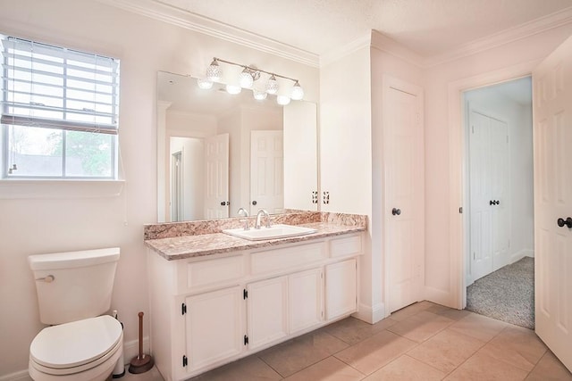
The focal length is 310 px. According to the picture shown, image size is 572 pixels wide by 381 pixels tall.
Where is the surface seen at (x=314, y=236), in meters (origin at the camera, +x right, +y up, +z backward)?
(0.20, -0.34, -2.23)

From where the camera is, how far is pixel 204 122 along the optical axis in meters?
2.32

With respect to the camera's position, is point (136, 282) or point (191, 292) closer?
point (191, 292)

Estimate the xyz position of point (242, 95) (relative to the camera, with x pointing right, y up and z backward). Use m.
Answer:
(-0.36, 0.78, -2.54)

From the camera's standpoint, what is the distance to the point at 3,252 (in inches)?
65.7

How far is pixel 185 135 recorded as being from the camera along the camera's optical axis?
87.8 inches

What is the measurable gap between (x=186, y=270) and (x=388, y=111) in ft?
6.88

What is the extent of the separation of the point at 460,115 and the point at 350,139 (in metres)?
1.07

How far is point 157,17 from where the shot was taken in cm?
210

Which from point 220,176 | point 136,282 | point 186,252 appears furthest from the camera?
point 220,176

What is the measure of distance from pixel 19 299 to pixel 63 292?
0.92 feet

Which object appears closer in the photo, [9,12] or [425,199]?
[9,12]

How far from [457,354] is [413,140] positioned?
1818 millimetres

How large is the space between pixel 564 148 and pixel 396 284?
1.60 m

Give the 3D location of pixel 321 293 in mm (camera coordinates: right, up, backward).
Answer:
(270, -786, -2348)

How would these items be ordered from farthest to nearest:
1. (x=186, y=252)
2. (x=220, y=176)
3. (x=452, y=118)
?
(x=452, y=118)
(x=220, y=176)
(x=186, y=252)

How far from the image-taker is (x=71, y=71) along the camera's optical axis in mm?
1867

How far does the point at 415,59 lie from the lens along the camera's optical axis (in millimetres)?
2951

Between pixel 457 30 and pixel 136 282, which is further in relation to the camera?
pixel 457 30

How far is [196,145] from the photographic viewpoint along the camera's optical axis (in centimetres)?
226

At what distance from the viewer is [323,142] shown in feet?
9.77

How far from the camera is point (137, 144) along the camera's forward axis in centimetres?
204

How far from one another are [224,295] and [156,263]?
0.48 metres
